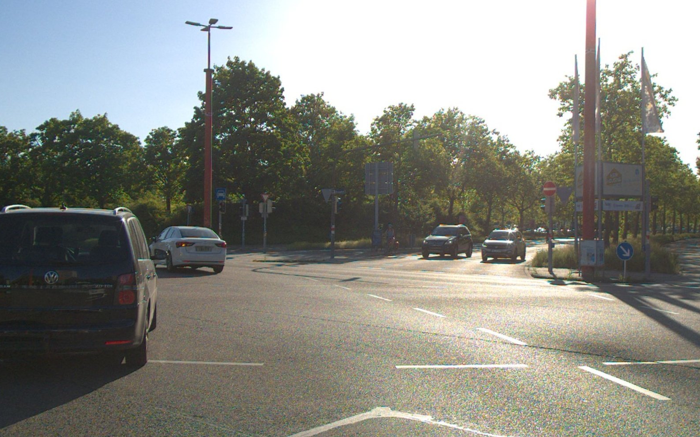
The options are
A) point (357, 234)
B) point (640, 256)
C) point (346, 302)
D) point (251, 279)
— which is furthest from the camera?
point (357, 234)

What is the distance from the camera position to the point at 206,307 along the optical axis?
12380 mm

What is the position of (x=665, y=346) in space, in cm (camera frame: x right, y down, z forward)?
(388, 150, 863)

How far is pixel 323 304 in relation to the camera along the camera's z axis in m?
12.9

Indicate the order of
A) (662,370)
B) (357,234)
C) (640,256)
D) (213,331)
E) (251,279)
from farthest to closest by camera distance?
(357,234), (640,256), (251,279), (213,331), (662,370)

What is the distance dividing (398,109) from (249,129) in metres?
12.3

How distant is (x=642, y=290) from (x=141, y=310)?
14.3m

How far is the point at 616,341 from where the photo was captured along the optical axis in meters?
8.99

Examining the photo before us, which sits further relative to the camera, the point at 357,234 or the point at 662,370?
the point at 357,234

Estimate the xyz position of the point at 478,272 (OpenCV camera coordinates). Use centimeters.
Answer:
(454, 182, 2501)

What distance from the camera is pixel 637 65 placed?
3911cm

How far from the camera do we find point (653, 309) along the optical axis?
12.8 m

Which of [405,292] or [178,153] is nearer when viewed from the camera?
[405,292]

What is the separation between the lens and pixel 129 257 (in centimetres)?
663

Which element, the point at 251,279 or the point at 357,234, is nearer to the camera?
the point at 251,279

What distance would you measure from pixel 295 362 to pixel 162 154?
2102 inches

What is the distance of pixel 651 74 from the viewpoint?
38.6 m

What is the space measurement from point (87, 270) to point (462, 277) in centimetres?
1679

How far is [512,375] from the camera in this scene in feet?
22.5

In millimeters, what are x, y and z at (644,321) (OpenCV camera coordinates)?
(4678, 1557, 11147)

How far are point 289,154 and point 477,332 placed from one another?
46.7 m

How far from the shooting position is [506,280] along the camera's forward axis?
21130mm

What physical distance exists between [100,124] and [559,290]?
195 feet
